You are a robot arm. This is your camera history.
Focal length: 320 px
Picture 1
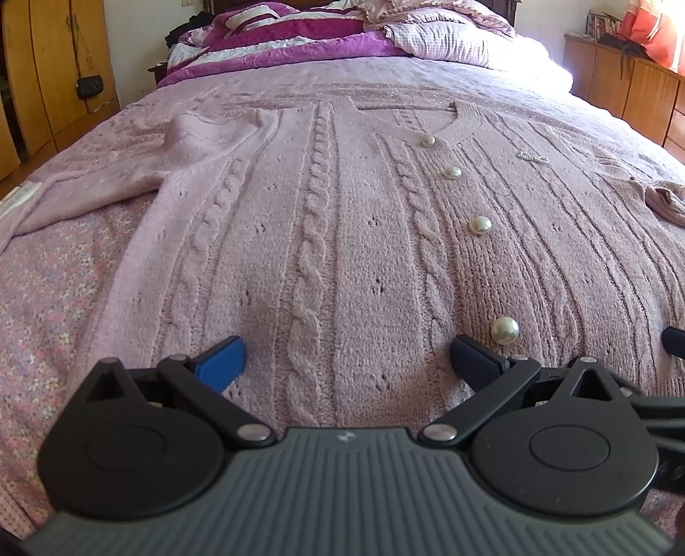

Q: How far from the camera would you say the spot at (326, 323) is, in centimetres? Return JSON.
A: {"estimate_cm": 14.8}
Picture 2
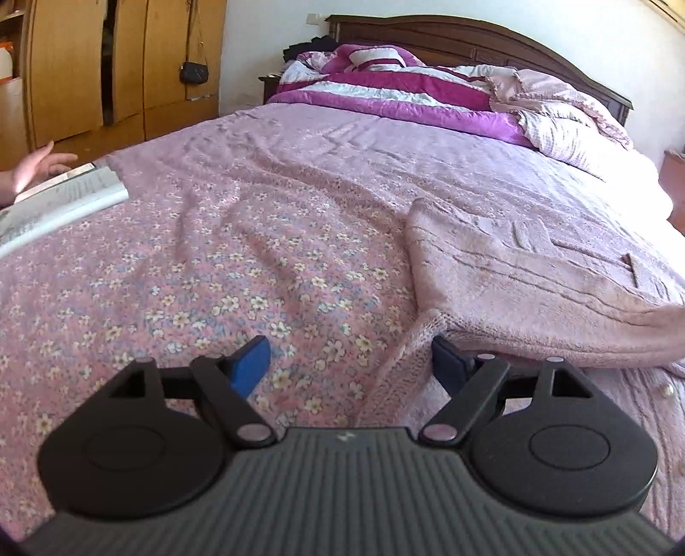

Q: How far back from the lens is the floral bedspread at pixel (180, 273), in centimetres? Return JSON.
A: {"estimate_cm": 19.4}
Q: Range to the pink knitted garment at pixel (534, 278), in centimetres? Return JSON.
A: {"estimate_cm": 21.2}
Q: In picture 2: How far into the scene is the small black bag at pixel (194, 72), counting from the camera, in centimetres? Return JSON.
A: {"estimate_cm": 177.3}
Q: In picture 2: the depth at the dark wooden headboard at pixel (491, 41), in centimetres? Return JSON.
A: {"estimate_cm": 146.1}
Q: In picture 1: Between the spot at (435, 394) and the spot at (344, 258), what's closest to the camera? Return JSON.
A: {"estimate": "spot at (435, 394)"}
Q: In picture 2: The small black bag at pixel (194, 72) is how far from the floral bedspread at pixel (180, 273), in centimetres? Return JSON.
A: {"estimate_cm": 230.0}
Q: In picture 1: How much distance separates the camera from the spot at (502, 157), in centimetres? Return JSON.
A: {"estimate_cm": 27.9}
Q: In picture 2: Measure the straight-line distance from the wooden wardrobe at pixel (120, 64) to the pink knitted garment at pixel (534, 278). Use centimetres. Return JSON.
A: {"estimate_cm": 203.0}
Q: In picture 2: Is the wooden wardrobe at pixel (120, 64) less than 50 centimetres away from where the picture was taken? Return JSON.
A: {"estimate": false}
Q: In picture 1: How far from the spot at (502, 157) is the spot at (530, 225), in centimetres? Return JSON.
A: {"estimate_cm": 11.6}
